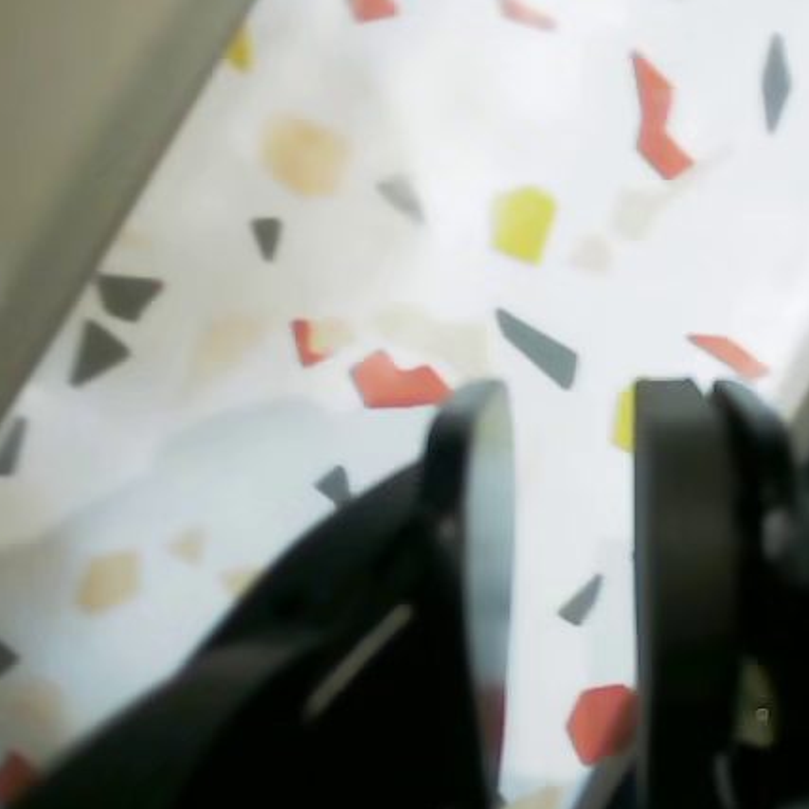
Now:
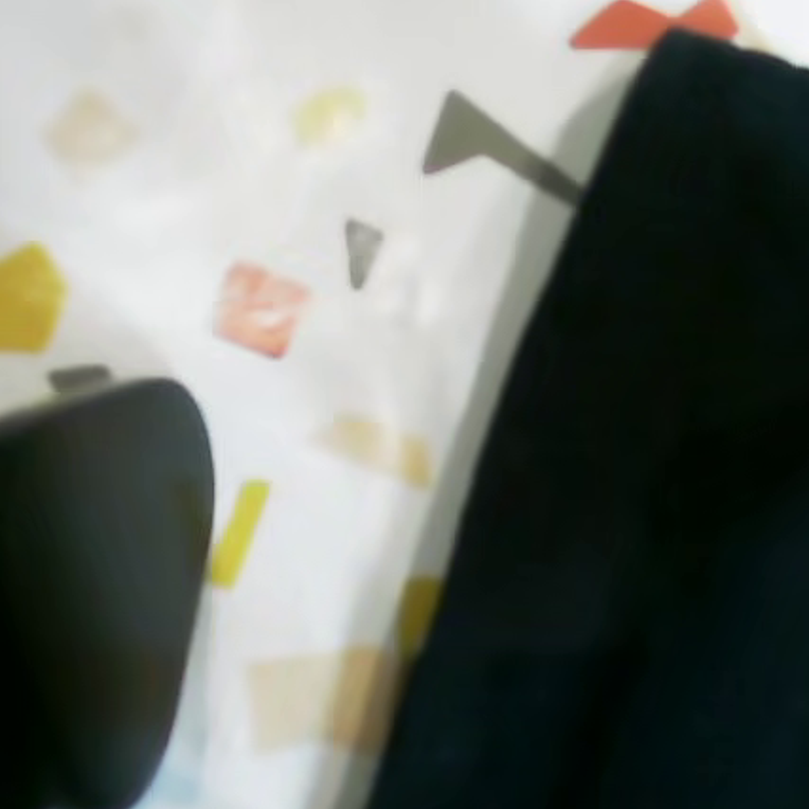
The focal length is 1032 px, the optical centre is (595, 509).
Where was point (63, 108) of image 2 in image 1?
out of view
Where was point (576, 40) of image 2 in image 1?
out of view
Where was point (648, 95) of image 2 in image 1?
out of view
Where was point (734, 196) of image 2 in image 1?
out of view
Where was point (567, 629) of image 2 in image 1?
out of view
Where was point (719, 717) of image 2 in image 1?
out of view
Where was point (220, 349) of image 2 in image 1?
out of view
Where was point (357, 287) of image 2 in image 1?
out of view
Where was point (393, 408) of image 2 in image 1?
out of view
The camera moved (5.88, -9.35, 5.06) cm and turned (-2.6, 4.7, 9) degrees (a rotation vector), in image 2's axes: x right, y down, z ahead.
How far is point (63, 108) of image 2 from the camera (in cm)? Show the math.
Match in image 1: out of view, so can't triangulate
Estimated depth ≈ 11.1 cm
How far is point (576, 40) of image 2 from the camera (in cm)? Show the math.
Match in image 1: out of view, so can't triangulate
Estimated depth ≈ 12.3 cm
